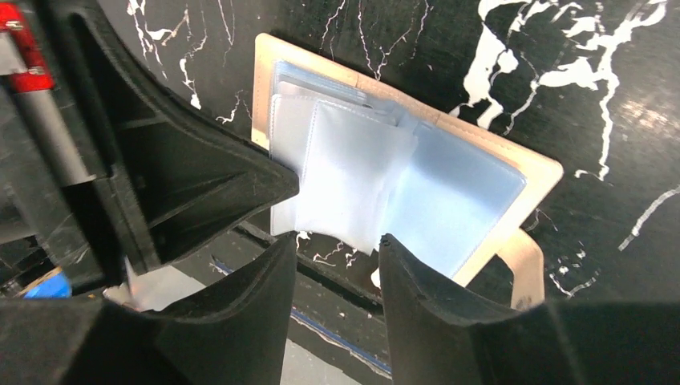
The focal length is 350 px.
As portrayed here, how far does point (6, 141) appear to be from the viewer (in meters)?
0.09

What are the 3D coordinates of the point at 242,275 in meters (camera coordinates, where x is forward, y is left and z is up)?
(0.096, 0.027, -0.022)

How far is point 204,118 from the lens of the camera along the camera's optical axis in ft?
0.49

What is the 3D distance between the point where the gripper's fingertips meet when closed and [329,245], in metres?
0.11

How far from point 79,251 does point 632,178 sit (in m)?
0.21

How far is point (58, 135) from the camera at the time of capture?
96mm

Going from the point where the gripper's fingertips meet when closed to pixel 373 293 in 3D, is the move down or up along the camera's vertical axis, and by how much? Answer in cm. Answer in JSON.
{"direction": "down", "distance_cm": 5.5}

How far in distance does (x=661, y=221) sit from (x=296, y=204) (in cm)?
17.4

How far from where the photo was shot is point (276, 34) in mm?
179

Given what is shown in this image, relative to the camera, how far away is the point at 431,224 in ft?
0.62

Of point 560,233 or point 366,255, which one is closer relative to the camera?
point 560,233

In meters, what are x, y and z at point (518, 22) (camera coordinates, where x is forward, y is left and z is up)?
(0.129, -0.067, 0.065)

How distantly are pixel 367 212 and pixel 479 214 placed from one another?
0.06 meters

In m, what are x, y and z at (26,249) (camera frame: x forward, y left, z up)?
(0.282, 0.258, -0.044)

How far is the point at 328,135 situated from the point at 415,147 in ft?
0.14

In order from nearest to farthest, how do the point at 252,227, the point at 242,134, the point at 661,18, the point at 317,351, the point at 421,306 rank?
the point at 421,306 → the point at 661,18 → the point at 242,134 → the point at 252,227 → the point at 317,351

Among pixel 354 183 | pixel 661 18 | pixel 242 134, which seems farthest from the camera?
pixel 242 134

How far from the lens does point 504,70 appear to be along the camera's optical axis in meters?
0.14

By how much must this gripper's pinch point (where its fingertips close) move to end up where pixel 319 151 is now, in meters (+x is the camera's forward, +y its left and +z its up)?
(0.023, 0.009, 0.041)

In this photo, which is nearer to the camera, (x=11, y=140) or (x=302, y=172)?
(x=11, y=140)

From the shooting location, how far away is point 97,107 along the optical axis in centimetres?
10.2

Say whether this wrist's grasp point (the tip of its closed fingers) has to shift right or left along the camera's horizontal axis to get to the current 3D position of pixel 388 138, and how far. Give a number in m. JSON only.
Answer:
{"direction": "right", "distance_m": 0.025}

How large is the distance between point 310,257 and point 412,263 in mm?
178

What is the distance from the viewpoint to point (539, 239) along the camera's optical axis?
176mm

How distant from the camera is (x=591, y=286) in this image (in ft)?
0.58

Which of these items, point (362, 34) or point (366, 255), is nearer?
point (362, 34)

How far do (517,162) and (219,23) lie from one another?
170mm
